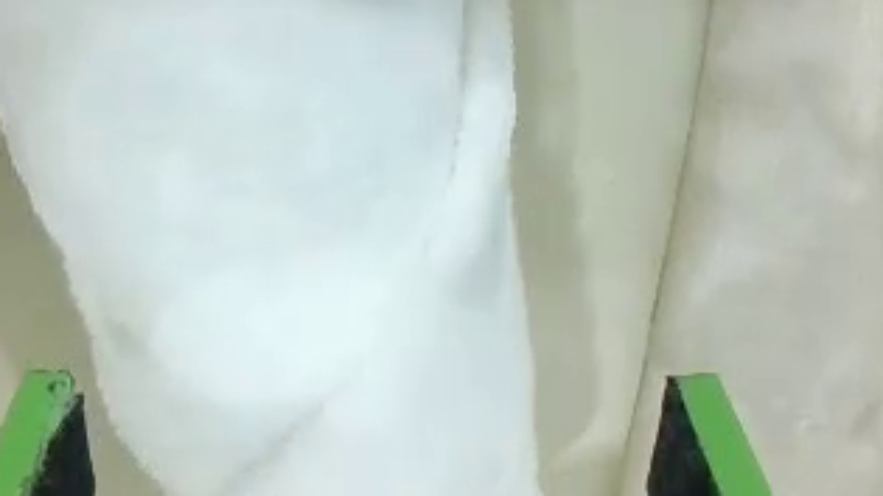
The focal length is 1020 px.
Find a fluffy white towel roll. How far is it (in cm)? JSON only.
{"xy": [292, 301], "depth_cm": 14.2}
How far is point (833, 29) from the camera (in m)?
0.208
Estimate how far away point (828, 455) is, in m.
0.225
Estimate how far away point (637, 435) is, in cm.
27.5
